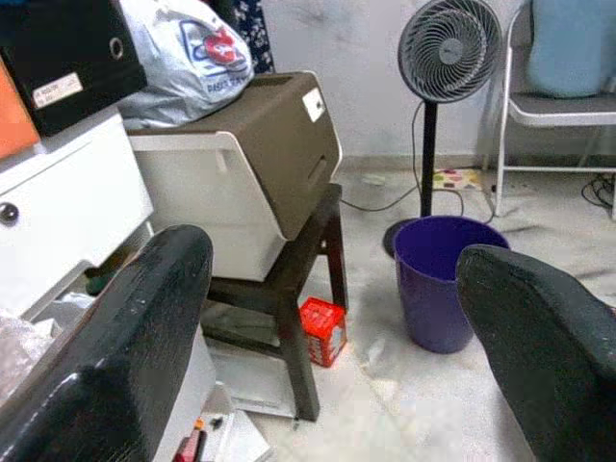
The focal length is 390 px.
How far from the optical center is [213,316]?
0.822 meters

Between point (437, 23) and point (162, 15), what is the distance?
0.675 m

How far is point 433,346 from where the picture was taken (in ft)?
3.361

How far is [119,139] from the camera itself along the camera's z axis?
54.8 cm

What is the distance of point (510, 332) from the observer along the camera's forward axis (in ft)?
0.261

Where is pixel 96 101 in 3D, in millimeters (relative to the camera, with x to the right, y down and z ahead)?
(-268, -164, 493)

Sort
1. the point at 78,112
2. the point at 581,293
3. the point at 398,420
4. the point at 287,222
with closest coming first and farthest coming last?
1. the point at 581,293
2. the point at 78,112
3. the point at 287,222
4. the point at 398,420

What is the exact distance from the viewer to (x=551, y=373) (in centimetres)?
6.8

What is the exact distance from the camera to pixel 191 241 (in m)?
0.089

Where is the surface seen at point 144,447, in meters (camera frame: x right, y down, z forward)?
(-0.029, 0.038, 0.068)

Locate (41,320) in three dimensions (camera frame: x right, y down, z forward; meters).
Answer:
(-0.319, 0.105, 0.467)

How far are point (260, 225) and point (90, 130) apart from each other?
260 mm

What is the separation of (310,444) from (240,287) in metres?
0.438

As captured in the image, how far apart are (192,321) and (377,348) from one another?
3.446 ft

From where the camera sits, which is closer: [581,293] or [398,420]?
[581,293]

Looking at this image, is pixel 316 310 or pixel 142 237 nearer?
pixel 142 237

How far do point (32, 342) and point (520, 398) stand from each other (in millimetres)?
459

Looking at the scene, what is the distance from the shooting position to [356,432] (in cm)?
90.2

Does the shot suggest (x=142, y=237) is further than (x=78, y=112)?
Yes

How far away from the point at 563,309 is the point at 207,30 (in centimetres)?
71.8

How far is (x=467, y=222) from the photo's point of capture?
1011 millimetres

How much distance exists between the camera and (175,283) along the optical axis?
0.075 metres

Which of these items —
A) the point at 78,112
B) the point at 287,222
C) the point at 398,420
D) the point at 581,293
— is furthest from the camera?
the point at 398,420
